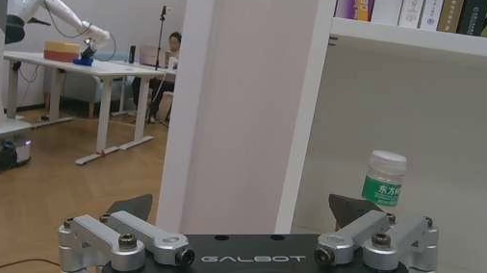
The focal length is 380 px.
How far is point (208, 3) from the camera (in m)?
0.679
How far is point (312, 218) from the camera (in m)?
0.677
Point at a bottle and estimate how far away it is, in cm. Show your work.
Location: (384, 179)
Endpoints: (367, 174), (401, 182)
Span in the image = √((401 - 367)² + (182 - 174)²) = 35 px
True span ≈ 3.8 cm
Distance = focal length · true span / span in the image = 380 · 3.8 / 35 = 41.3 cm
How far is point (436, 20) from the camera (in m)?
0.426
